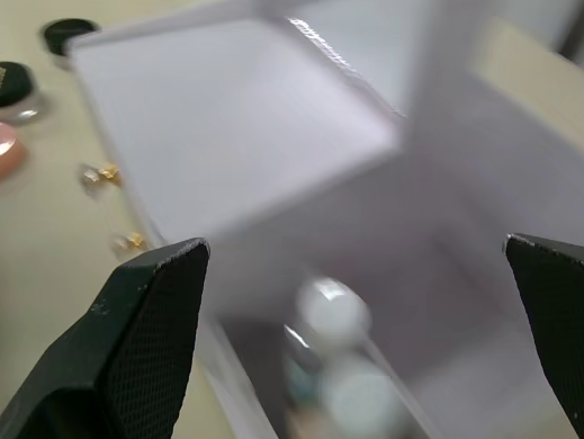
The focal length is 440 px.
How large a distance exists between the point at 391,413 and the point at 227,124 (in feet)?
0.46

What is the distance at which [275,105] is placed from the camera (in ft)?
0.71

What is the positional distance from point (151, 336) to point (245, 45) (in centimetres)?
21.7

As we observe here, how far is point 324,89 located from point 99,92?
11.1 cm

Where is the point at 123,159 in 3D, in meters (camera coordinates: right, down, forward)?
(-0.070, -0.025, 0.189)

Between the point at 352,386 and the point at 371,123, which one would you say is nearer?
the point at 352,386

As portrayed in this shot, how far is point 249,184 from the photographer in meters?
0.18

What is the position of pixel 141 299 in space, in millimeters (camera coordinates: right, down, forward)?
(-22, 12, 68)

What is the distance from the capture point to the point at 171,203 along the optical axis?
0.17 m

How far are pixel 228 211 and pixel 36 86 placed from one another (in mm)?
324

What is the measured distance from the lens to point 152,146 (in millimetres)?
195

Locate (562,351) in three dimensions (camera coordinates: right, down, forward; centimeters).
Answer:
(4.9, 2.4, 7.7)

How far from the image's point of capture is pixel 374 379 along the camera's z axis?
0.14 meters

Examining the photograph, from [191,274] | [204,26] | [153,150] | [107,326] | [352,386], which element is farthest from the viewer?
[204,26]

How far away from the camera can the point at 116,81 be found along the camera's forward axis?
0.23m

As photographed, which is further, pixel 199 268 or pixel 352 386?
pixel 352 386

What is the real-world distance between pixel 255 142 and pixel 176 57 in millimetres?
83

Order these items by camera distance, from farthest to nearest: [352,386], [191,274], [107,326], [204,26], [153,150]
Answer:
[204,26], [153,150], [352,386], [191,274], [107,326]

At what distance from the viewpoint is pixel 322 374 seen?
0.17 metres

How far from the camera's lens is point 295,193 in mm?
180

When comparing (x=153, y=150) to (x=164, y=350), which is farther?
(x=153, y=150)

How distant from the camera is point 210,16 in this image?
0.27 meters

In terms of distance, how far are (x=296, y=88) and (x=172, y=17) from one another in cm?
10.1
